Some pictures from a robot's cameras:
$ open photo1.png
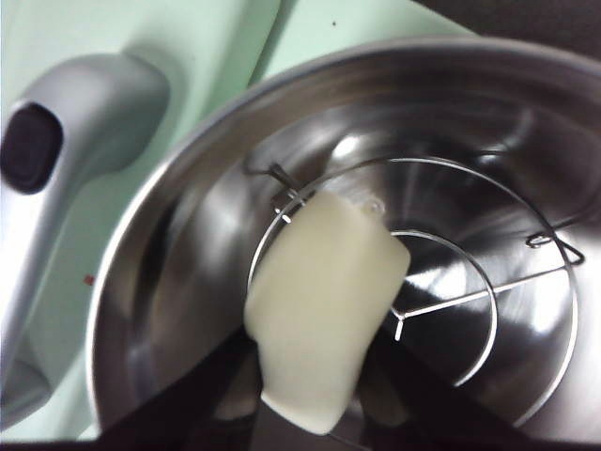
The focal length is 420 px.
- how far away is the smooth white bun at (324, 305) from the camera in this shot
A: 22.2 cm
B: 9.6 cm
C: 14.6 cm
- B
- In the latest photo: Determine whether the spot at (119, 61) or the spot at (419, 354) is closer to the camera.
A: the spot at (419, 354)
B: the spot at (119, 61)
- B
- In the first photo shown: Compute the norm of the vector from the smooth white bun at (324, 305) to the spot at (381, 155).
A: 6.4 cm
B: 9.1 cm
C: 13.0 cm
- A
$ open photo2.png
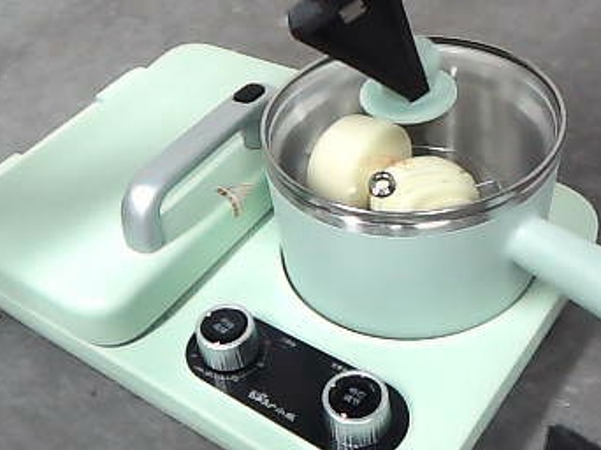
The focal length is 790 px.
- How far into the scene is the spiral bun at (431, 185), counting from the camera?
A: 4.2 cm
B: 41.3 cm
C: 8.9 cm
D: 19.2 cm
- B
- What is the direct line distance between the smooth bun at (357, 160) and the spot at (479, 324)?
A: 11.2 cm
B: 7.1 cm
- A
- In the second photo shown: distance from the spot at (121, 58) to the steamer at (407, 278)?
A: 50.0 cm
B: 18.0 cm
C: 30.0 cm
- A
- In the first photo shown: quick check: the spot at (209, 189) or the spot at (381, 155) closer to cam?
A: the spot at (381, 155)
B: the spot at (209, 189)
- B
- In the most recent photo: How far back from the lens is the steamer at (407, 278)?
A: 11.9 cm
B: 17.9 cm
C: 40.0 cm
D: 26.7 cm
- C
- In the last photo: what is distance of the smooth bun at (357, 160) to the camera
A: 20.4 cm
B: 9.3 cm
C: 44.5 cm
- C
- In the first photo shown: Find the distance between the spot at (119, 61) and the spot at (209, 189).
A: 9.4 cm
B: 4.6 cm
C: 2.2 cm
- B
